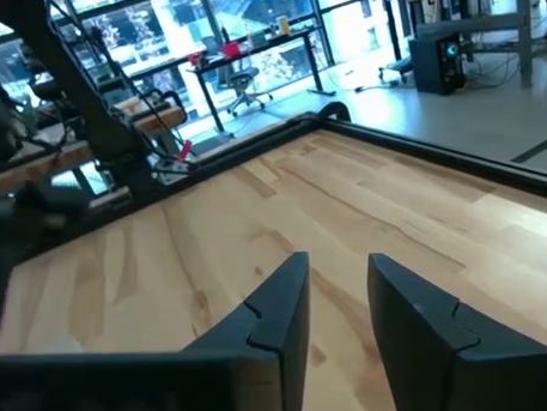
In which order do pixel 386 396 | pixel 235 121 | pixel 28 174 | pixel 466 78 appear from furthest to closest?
pixel 235 121, pixel 466 78, pixel 28 174, pixel 386 396

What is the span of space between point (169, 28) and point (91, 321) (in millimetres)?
4124

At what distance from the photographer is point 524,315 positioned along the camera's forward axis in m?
0.270

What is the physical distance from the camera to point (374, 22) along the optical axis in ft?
14.234

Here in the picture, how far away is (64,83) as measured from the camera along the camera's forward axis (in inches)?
23.75

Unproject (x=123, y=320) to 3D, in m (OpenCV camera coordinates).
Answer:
(-0.163, 0.126, 0.445)

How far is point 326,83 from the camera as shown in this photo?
176.75 inches

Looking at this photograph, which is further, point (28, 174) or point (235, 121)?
point (235, 121)

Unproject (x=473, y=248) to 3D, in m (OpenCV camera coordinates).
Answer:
(0.187, 0.040, 0.348)

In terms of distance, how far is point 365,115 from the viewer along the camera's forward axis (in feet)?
11.874

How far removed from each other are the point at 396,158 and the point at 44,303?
1.724 feet

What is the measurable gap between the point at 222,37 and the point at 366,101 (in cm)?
165.6

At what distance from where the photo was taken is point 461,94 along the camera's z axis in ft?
10.808

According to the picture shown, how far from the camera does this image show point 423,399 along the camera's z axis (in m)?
0.070

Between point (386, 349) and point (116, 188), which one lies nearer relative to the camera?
point (386, 349)

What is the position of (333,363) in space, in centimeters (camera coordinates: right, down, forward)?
(4.6, 12.1, 29.7)

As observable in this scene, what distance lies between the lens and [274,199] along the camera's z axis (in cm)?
59.1

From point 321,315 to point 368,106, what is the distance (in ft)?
12.458

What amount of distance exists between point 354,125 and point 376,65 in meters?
4.163

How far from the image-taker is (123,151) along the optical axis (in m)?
0.690

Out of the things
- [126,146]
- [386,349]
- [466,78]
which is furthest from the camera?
[466,78]

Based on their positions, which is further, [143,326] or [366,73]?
[366,73]

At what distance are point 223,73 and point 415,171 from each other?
13.080 feet
